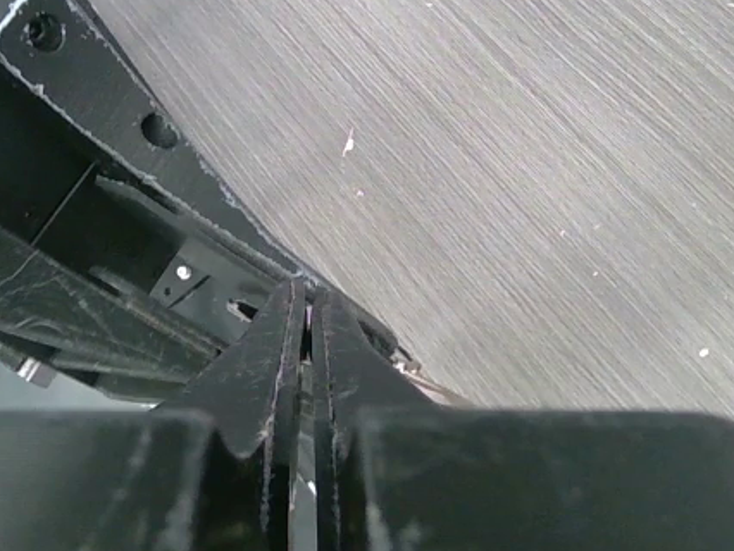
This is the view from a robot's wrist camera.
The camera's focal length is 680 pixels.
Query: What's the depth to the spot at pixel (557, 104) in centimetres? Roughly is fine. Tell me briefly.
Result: Somewhere near 48 cm.
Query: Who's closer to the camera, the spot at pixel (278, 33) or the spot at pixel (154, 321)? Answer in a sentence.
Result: The closer one is the spot at pixel (154, 321).
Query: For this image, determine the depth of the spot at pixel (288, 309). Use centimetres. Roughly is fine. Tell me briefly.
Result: 13 cm.
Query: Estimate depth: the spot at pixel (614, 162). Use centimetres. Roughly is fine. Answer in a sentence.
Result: I'd estimate 47 cm.
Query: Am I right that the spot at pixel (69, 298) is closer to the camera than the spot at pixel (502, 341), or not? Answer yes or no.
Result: yes
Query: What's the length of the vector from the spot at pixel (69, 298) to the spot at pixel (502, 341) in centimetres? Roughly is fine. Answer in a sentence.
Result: They're about 36 cm apart.
